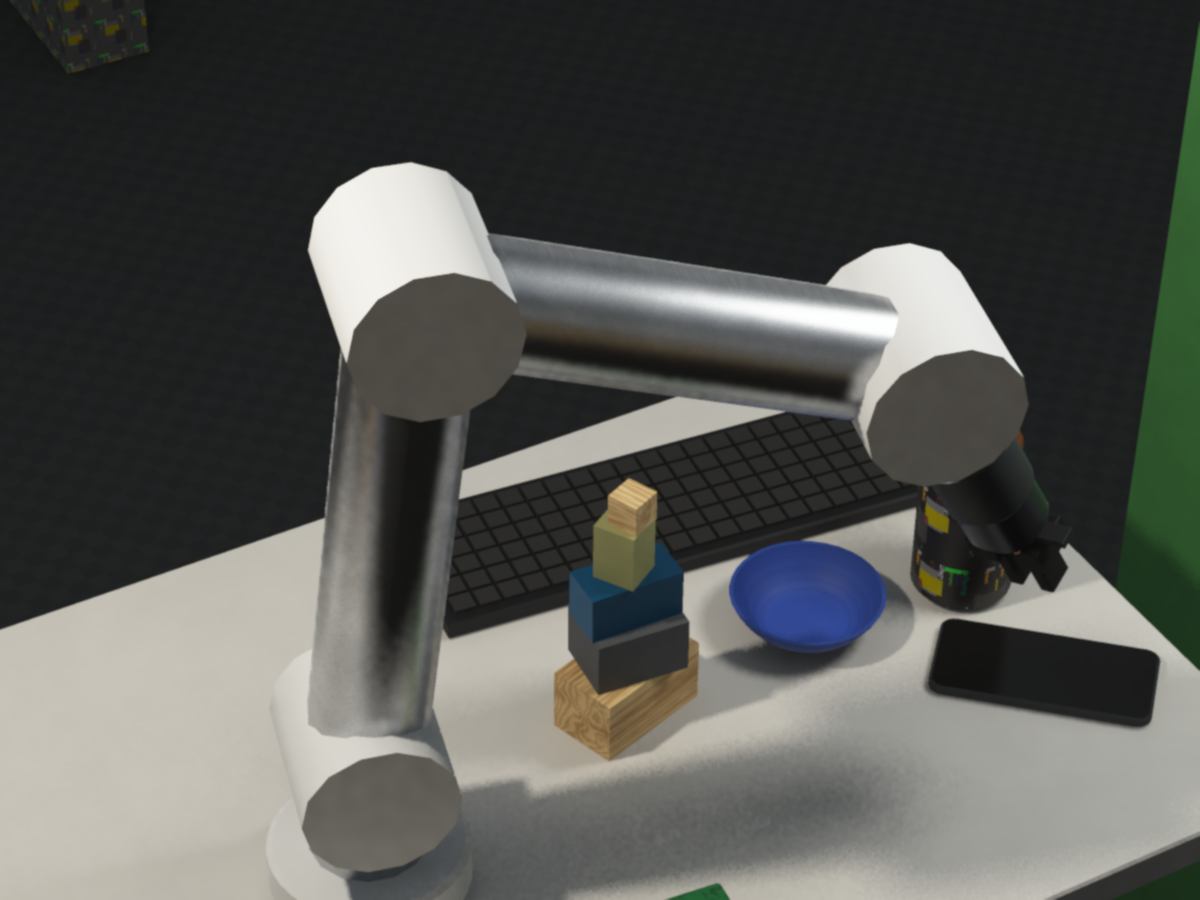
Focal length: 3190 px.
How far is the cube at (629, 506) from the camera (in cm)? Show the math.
Actual size ~ 3.5 cm
Edges: (609, 496), (655, 518)
Apparent size = sqrt((655 - 609)**2 + (518 - 496)**2) = 51 px
Depth = focal length * actual size / apparent size = 3190 * 3.5 / 51 = 218.9 cm
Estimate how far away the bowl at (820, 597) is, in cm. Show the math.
Actual size ~ 11.1 cm
Edges: (730, 597), (885, 597)
Apparent size = 885 - 730 = 155 px
Depth = focal length * actual size / apparent size = 3190 * 11.1 / 155 = 228.4 cm
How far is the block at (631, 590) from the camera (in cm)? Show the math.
Actual size ~ 8.0 cm
Edges: (570, 611), (683, 573)
Apparent size = sqrt((683 - 570)**2 + (611 - 573)**2) = 119 px
Depth = focal length * actual size / apparent size = 3190 * 8.0 / 119 = 214.5 cm
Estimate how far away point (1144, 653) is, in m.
2.264
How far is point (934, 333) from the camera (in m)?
1.886
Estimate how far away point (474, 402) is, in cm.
180.6
